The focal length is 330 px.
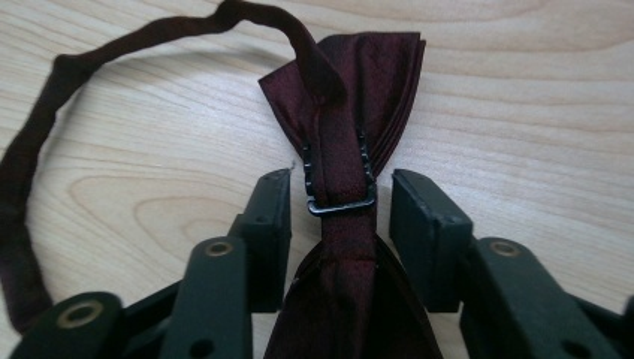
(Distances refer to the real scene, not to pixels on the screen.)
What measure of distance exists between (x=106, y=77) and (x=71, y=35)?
29mm

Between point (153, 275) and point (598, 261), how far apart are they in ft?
0.50

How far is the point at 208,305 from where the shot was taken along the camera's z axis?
0.177 ft

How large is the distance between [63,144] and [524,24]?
18.8 centimetres

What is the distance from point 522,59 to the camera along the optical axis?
0.389 ft

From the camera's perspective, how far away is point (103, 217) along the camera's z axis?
0.412 feet

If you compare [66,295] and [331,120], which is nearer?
[331,120]

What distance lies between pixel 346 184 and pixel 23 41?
165 millimetres

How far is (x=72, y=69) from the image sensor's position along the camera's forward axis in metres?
0.13

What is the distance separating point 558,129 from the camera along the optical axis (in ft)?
0.37

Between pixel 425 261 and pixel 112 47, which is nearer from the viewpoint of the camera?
pixel 425 261

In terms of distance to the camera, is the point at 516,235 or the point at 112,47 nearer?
the point at 516,235

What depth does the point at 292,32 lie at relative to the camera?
97mm

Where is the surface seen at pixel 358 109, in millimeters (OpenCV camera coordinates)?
(12, -20, 93)

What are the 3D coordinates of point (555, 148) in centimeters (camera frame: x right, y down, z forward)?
(8.3, -1.1, 11.2)

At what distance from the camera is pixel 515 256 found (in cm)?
6.5

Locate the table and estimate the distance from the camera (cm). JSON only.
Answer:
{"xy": [524, 112], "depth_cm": 11.5}

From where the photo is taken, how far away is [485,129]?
11.5 cm
